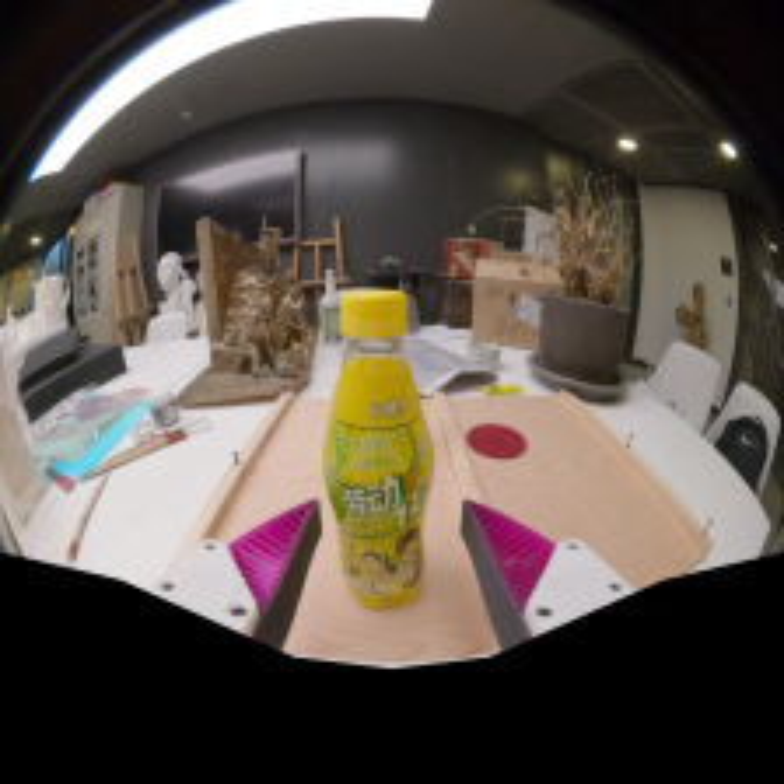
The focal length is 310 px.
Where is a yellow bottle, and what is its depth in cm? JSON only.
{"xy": [376, 446], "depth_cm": 13.9}
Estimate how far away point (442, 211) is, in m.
2.277
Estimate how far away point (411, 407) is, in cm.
14.6
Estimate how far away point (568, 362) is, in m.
0.577
